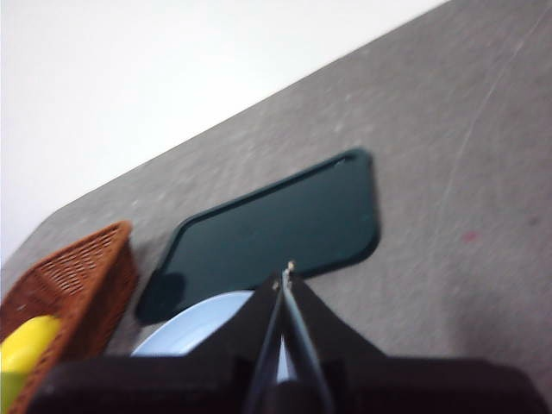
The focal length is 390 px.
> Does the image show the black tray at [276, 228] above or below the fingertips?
above
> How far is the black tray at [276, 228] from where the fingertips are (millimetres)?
approximately 264 mm
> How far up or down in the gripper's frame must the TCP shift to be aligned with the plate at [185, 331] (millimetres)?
125 mm down
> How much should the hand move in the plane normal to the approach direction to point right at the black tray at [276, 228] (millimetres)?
7 mm to the left / 88 mm down
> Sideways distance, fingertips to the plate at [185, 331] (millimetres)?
75 mm to the left
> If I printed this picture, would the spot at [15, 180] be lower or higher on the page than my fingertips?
higher
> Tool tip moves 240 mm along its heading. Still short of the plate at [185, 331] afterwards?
no
